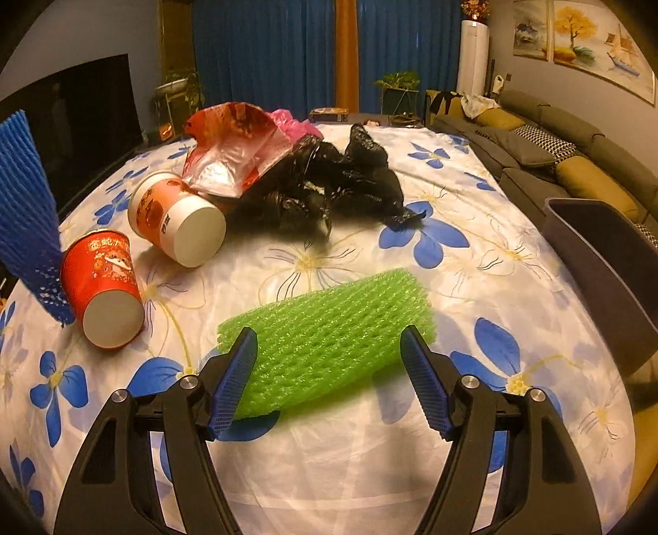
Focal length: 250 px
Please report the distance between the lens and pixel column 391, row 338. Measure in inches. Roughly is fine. 5 in
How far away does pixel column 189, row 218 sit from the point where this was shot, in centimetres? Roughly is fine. 16 cm
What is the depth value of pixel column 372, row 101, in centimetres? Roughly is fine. 254 cm
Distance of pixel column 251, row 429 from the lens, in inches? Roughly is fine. 4 in
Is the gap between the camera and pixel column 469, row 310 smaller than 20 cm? yes
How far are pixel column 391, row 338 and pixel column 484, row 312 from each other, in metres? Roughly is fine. 0.09 m
